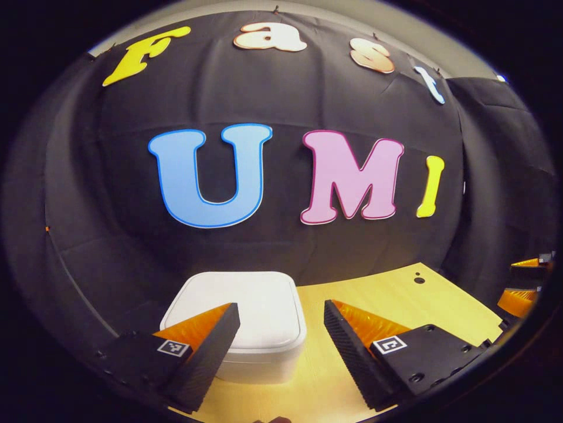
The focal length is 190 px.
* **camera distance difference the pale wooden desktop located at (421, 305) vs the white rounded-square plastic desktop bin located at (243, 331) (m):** 0.280
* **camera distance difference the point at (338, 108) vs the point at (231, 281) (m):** 0.137
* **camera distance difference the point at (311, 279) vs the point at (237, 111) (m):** 0.265
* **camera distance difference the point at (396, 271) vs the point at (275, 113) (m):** 0.281
